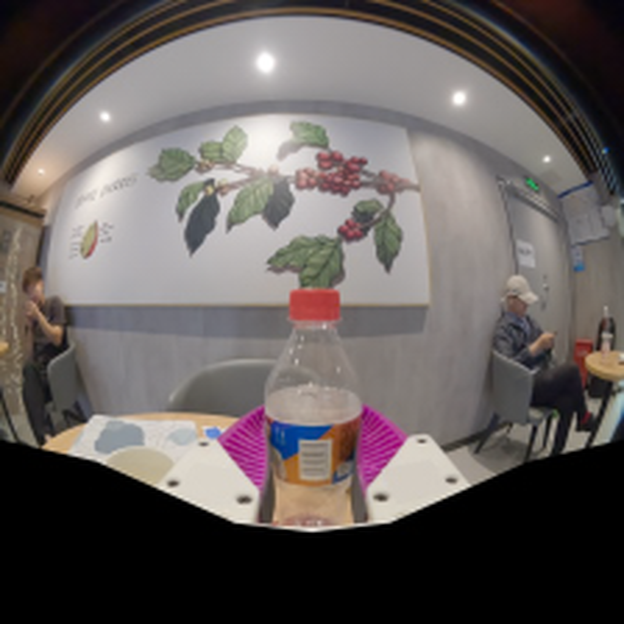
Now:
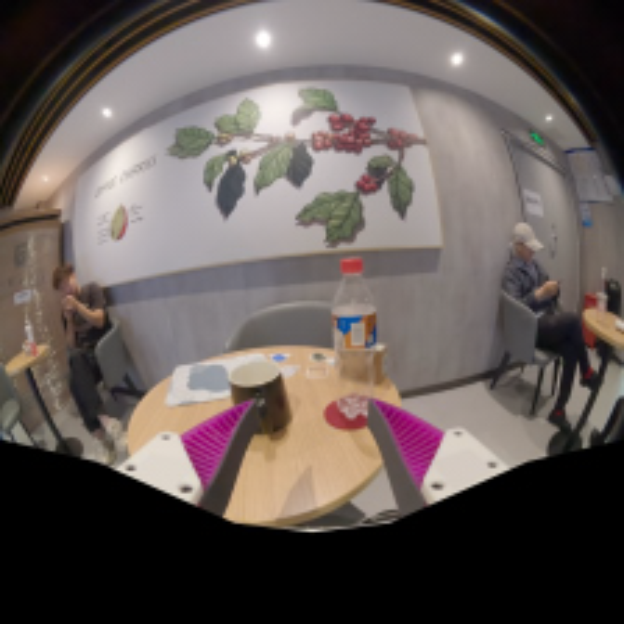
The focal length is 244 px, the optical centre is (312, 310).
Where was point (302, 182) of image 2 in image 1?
[279, 222]
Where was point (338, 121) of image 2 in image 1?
[327, 159]
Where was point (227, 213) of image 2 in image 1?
[193, 247]
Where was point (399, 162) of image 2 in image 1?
[388, 209]
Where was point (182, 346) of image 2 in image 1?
[133, 389]
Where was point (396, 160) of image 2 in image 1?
[386, 205]
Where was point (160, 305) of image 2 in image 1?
[115, 338]
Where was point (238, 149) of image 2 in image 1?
[217, 178]
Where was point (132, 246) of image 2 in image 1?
[97, 267]
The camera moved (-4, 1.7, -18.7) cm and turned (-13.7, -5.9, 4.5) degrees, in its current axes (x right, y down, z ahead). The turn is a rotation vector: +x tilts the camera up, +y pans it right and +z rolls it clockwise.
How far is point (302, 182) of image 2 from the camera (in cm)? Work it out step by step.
Match in image 1: (279, 222)
Lens distortion: too large to triangulate
Estimated depth ~ 123.3 cm
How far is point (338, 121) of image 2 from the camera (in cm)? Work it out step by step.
Match in image 1: (327, 159)
Lens distortion: too large to triangulate
Estimated depth ~ 112.2 cm
